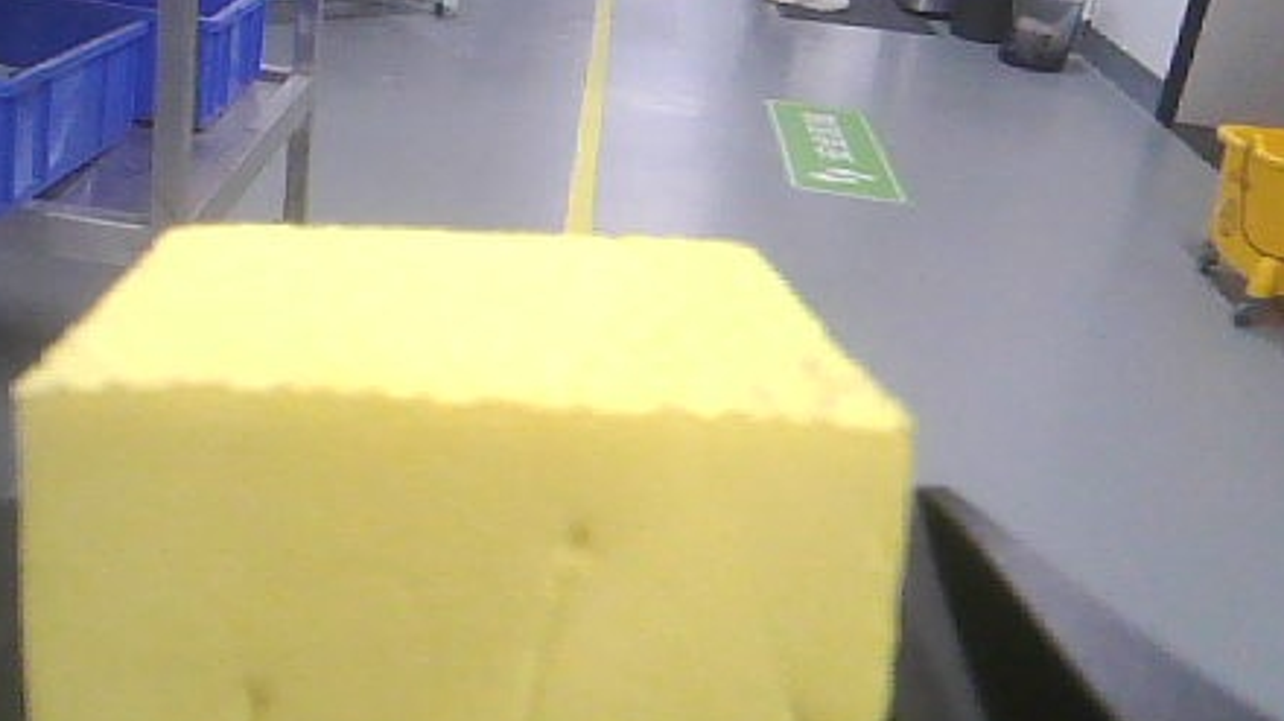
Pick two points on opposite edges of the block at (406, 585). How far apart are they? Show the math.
Real size ≈ 4.7 cm
Edge pixels: (21, 585), (900, 585)
Size in pixels = 900 − 21 = 879 px
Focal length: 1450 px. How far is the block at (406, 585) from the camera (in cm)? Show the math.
Depth = focal length × real size ÷ size in pixels = 1450 × 4.7 ÷ 879 = 7.8 cm
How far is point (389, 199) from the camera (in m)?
2.93
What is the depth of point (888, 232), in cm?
304.3
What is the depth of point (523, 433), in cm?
7.3
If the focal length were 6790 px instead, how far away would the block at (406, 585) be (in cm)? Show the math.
Depth = focal length × real size ÷ size in pixels = 6790 × 4.7 ÷ 879 = 36.3 cm
